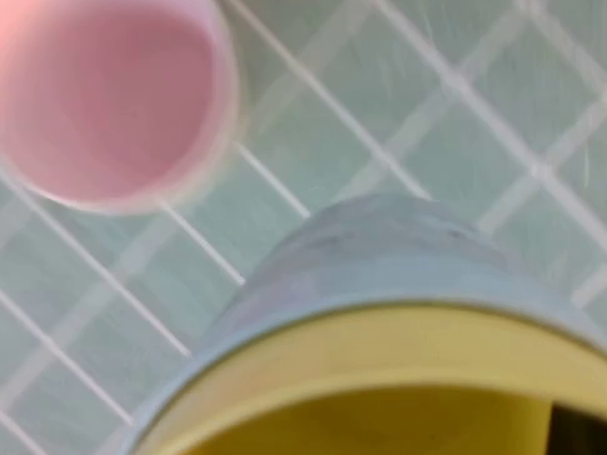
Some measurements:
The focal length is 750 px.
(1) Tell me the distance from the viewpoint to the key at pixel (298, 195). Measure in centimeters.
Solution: I can't spot any key.
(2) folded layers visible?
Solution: No
(3) Distance of pixel (490, 149) from the lens, in centimeters?
Solution: Approximately 33.3 centimeters.
(4) Could you estimate how far the pink cup at pixel (95, 88) is from the camera, in centimeters?
Solution: The depth is 27.1 centimeters.
